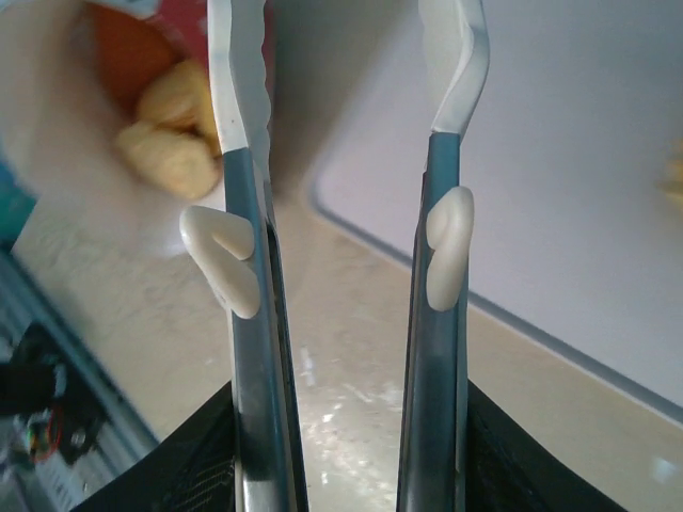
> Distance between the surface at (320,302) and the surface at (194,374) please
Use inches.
Around 6.0 in, point to point.
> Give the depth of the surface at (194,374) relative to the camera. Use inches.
The surface at (194,374) sits about 15.9 in away.
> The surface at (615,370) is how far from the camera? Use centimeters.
25.1 cm from the camera.
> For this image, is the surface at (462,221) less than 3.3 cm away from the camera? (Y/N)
N
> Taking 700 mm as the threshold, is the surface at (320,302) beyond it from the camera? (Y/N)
N
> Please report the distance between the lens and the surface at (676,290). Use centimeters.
Roughly 24.7 cm.
